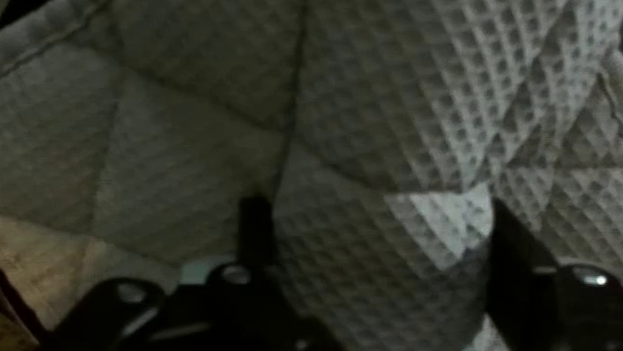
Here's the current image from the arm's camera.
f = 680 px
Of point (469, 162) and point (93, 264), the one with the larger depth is point (93, 264).
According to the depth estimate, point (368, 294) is 15.3 centimeters from the camera.
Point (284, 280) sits 15.7 centimeters from the camera.
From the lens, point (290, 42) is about 14.1 centimeters away.
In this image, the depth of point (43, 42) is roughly 15.6 centimeters.
